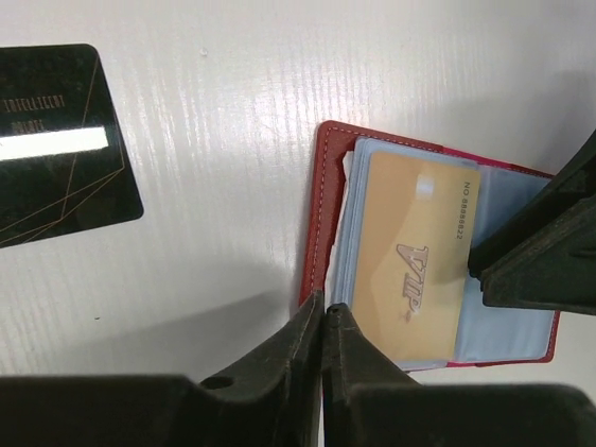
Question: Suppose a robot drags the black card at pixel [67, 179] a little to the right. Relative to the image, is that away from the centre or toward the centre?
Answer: Toward the centre

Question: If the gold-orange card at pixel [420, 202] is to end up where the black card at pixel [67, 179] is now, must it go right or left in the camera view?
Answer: Left

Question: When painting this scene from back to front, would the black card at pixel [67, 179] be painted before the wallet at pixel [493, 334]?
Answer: No

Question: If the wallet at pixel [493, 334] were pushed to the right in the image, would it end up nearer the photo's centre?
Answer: No

